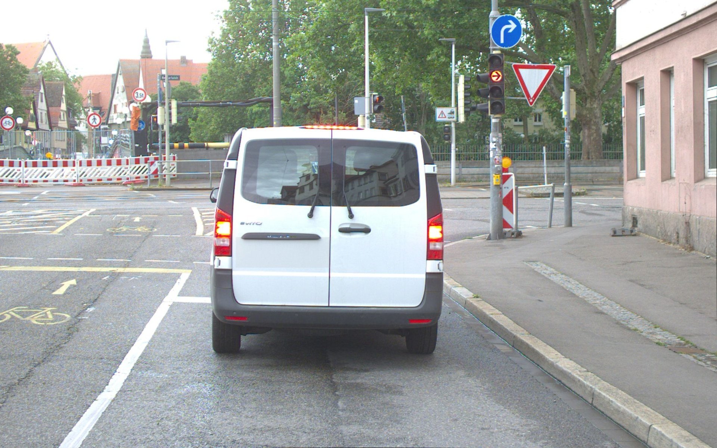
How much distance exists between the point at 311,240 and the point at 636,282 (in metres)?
7.75

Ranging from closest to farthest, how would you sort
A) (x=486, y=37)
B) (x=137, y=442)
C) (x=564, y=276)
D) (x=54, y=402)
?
(x=137, y=442) → (x=54, y=402) → (x=564, y=276) → (x=486, y=37)

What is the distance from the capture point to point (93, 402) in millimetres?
8677

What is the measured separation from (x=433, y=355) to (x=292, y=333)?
4.59 feet

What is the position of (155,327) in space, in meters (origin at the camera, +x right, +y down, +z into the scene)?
(-1.93, 1.03, 12.31)

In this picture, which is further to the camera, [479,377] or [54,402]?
[479,377]

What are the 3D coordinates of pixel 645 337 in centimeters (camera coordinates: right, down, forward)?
(266, 108, 1174)

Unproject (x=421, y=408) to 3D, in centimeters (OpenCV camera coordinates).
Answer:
(44, 126, 858)

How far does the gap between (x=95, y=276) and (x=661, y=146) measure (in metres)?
10.5

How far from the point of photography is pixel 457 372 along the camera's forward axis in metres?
10.0

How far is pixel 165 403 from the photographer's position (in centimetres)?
868

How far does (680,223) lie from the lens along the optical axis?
20.9m

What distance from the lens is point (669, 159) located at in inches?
854

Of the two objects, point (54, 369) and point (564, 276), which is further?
point (564, 276)

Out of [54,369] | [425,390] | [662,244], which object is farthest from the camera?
[662,244]

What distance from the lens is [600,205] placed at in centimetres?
3322

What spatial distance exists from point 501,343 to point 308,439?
4.44 meters

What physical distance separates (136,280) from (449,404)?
27.2 ft

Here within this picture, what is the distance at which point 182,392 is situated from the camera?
917 centimetres

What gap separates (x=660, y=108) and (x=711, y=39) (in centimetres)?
353

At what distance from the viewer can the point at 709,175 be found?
19326 mm

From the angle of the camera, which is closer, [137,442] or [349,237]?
[137,442]

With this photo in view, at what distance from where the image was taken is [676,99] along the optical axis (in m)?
21.5
